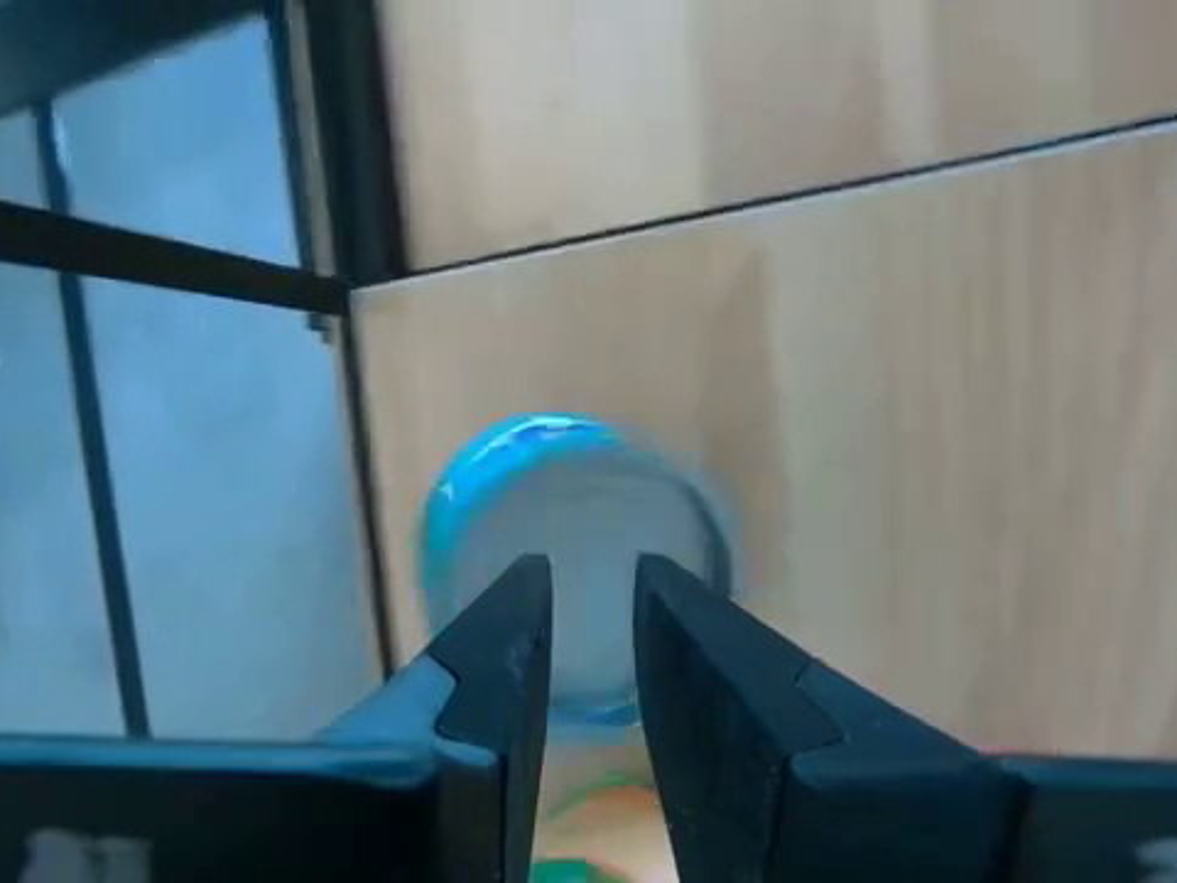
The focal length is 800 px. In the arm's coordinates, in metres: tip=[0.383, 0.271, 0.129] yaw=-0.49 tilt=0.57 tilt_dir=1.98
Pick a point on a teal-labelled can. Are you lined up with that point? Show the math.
Teal-labelled can: at (548, 513)
Going straight down, the gripper lands at: (724, 529)
Error right in the picture ~ -0.029 m
Error up in the picture ~ 0.005 m
Picture right, in the arm's axes = (cos(yaw), sin(yaw)) = (cos(-0.49), sin(-0.49)) = (0.882, -0.471)
Picture up, in the arm's axes = (-sin(yaw), cos(yaw)) = (0.471, 0.882)
Move = error right * picture right + error up * picture up = -0.029 * (0.882, -0.471) + 0.005 * (0.471, 0.882) = (-0.023, 0.018) m
New position = tip + move = (0.383, 0.271) + (-0.023, 0.018) = (0.360, 0.289) m
Distance to move = sqrt((-0.023)**2 + 0.018**2) = 0.029 m
Lined up (within 0.02 m)? 0.029 >= 0.02, so no
